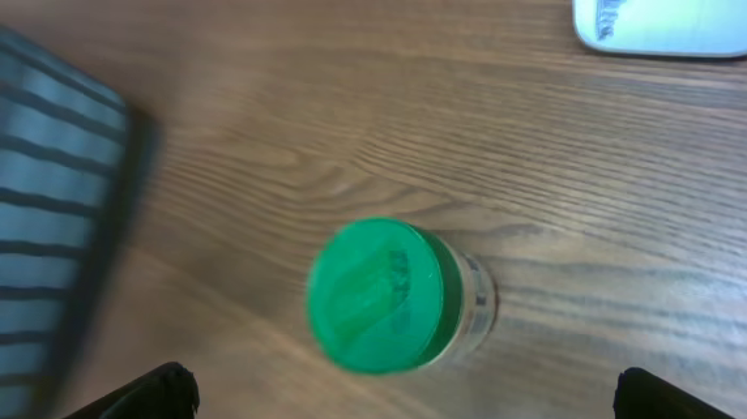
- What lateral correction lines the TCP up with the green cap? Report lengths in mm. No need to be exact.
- 12 mm left.
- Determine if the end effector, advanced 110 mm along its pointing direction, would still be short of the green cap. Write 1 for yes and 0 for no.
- 0
